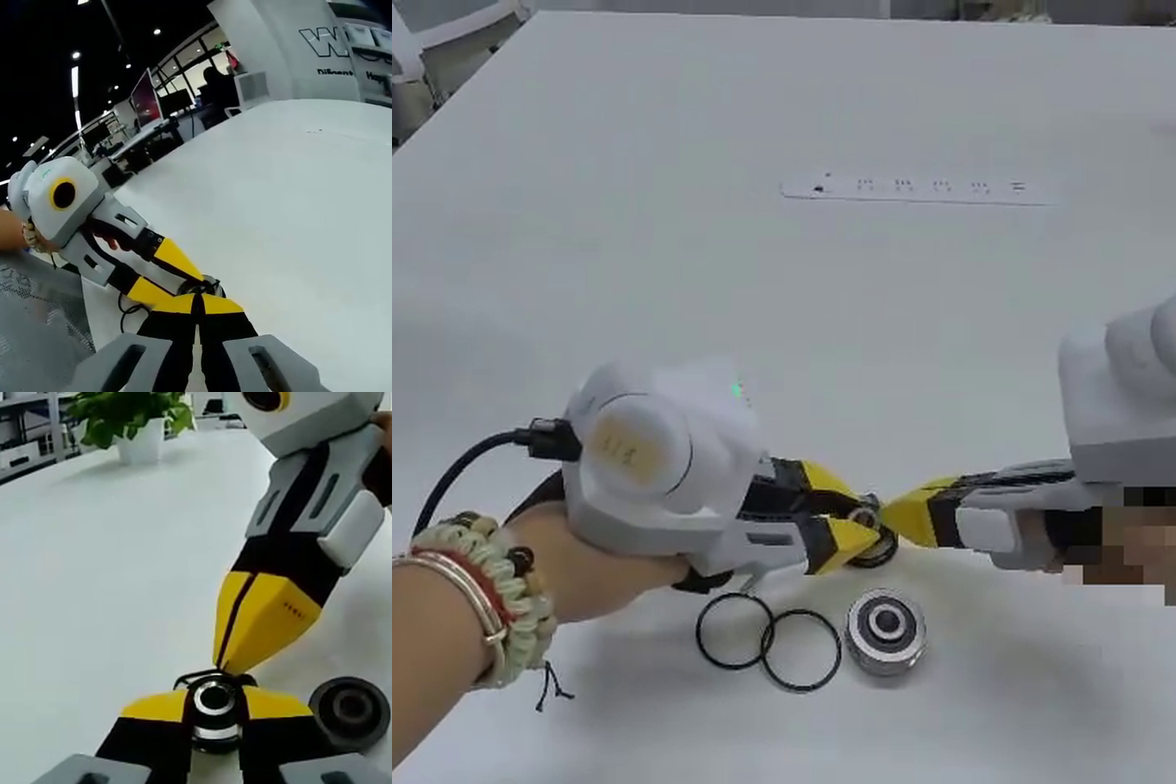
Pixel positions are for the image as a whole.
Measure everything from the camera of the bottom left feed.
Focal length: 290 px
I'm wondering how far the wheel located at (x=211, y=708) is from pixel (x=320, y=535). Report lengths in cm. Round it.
9 cm
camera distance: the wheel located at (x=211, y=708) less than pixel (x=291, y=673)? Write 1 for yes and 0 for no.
1
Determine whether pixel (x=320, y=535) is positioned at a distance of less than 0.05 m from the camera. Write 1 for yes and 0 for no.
0
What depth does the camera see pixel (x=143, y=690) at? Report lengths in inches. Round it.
6 in
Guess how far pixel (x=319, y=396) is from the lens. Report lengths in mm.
101 mm
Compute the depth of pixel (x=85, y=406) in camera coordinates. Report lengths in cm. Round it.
61 cm
